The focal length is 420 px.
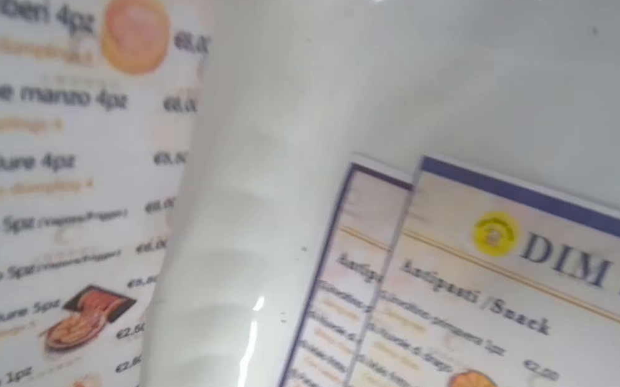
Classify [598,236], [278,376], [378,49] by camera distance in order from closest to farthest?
1. [598,236]
2. [378,49]
3. [278,376]

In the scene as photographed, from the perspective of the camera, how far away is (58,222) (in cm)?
12.0

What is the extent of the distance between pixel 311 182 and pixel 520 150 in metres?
0.067

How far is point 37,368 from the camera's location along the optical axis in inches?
5.53

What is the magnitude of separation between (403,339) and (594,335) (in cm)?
5.6

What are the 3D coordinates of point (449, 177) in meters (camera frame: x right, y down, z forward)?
(0.043, -0.004, 0.132)

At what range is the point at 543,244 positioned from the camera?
4.81 inches

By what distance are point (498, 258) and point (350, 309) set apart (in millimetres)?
53

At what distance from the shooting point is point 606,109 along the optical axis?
11.4cm

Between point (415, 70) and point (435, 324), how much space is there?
0.077 metres

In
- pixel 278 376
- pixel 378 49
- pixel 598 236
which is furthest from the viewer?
pixel 278 376

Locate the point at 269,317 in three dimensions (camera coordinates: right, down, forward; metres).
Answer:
(-0.017, 0.047, 0.165)

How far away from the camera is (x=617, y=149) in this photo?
4.45 inches

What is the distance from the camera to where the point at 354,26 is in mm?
138

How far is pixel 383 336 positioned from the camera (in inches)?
5.72

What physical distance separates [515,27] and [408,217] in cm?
5.8

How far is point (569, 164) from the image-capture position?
118 mm

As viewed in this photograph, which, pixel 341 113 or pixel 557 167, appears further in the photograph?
pixel 341 113

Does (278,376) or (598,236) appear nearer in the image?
(598,236)

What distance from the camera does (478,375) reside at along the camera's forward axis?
132 millimetres

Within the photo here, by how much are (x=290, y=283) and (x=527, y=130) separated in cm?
9.3

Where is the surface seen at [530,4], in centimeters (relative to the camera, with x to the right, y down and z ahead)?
(5.9, -4.6, 11.8)
